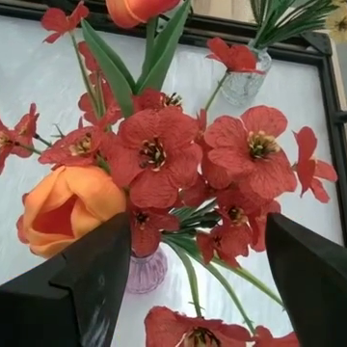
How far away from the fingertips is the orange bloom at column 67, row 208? About 45 mm.
